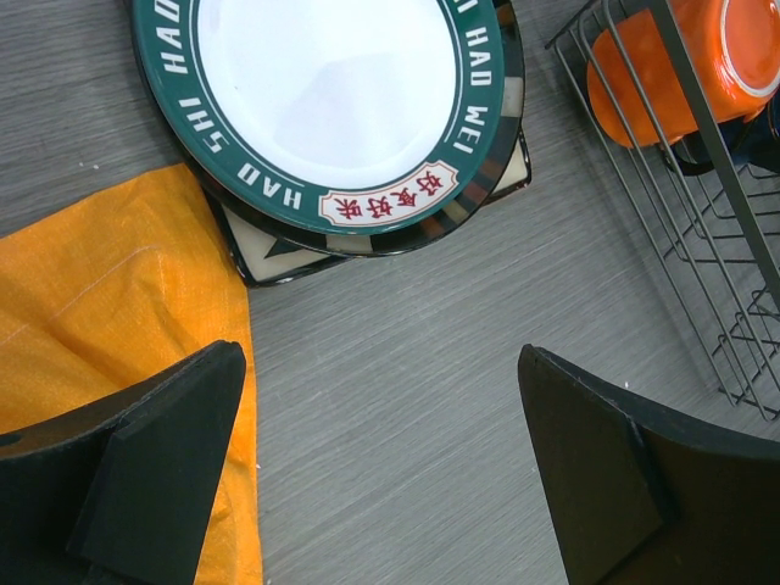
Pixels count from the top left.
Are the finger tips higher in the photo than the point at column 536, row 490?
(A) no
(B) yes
(B)
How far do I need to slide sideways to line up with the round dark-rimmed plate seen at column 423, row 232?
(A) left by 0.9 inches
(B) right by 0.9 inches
(B)
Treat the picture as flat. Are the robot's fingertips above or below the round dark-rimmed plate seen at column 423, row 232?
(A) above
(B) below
(B)
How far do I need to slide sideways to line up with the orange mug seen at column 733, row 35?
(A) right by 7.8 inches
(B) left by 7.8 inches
(A)
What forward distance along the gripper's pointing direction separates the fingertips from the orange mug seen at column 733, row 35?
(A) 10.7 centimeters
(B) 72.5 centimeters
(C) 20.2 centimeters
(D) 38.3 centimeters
(C)
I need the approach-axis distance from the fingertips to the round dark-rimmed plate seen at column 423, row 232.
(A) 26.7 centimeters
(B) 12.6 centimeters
(B)
